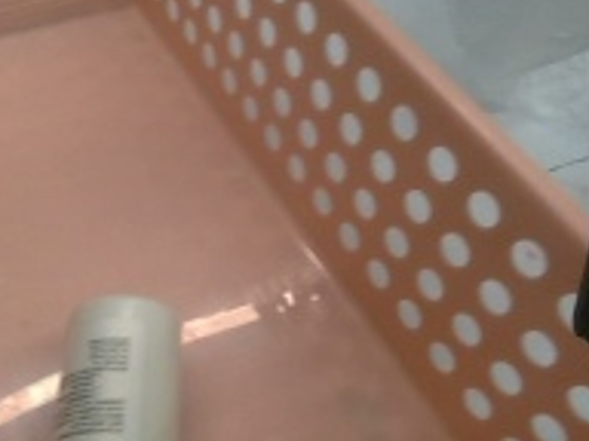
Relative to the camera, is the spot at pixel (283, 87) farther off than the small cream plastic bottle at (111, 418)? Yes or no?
yes
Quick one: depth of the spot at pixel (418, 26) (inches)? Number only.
12.3
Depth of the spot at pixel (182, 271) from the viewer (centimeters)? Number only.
21.1
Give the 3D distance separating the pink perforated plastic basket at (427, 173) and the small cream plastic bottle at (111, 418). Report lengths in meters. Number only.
0.096
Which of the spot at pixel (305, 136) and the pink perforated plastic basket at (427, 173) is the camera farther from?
spot at pixel (305, 136)
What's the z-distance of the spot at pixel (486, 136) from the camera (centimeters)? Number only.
15.3
